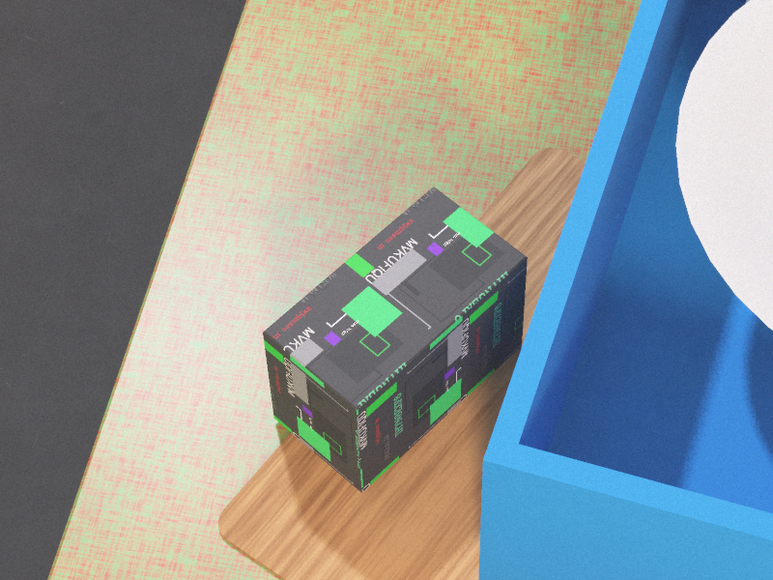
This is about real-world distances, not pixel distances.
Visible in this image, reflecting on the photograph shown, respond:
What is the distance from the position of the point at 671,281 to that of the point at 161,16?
43.30 inches

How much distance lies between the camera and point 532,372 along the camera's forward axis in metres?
0.888

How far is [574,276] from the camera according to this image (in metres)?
0.915

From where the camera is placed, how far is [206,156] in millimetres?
1111

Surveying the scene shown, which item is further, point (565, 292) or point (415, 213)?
point (415, 213)

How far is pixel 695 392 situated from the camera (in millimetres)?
1016

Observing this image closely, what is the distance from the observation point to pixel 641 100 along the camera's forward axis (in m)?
1.002

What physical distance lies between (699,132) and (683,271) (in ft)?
0.311

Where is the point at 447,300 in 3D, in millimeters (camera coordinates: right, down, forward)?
(29, 5, 957)

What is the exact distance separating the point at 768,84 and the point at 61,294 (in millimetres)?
989

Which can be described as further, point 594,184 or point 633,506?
point 594,184

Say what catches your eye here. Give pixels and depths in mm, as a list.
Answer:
- box (396, 337): 946 mm

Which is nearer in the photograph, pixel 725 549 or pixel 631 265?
pixel 725 549

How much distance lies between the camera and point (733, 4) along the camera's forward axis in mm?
1156

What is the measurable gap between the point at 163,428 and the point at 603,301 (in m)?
0.231

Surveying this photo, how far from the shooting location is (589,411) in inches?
39.82

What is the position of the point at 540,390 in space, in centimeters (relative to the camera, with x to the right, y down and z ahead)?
(6.7, 4.4, 89.8)

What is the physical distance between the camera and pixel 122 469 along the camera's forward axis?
3.297ft
